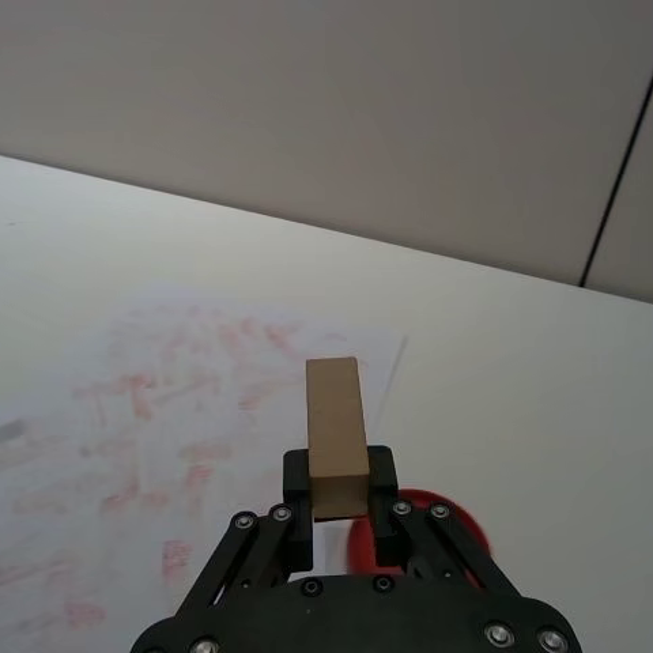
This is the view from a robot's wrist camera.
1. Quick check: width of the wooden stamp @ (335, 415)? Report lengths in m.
0.018 m.
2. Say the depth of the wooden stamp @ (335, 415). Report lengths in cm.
16.9 cm.
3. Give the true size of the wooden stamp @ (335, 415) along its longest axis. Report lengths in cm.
5.1 cm.
